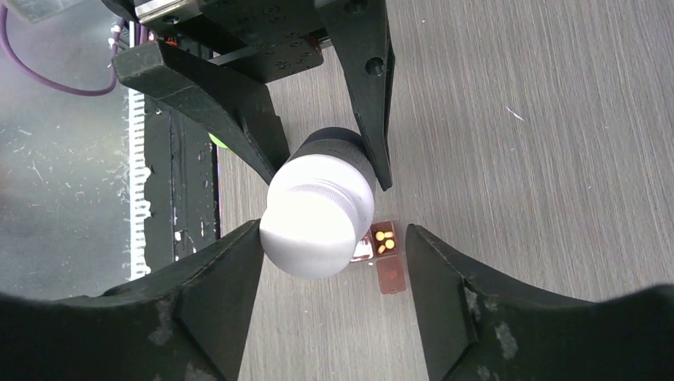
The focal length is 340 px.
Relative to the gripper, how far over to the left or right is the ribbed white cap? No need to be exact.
Left: 8mm.

